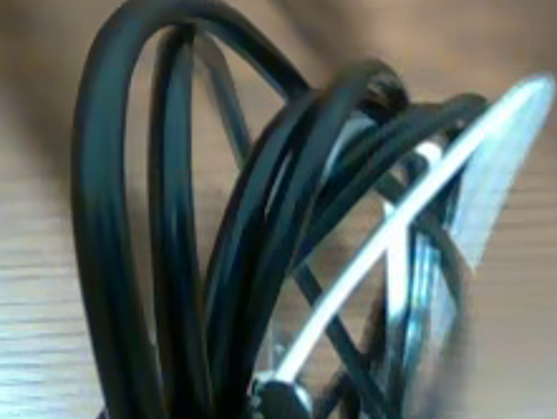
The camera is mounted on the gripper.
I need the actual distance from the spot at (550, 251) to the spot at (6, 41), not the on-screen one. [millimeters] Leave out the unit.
188

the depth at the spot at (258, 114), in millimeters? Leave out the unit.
215

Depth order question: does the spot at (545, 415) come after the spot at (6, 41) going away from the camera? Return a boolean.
True

